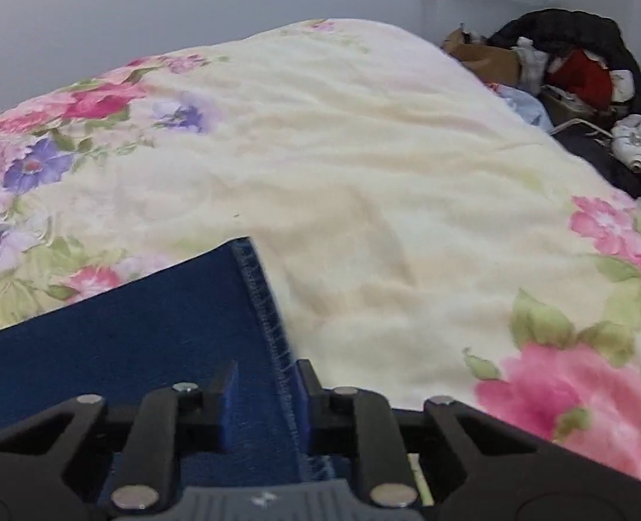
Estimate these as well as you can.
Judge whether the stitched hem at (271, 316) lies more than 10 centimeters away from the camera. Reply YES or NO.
YES.

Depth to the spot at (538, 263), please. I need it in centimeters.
Around 27.4 centimeters.

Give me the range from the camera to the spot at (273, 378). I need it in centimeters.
Around 22.0 centimeters.

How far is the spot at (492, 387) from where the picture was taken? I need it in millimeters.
Around 226 millimeters.

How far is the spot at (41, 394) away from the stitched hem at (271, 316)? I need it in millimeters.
Around 150 millimeters.

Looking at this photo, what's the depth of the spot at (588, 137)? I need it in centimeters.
Around 140.9 centimeters.

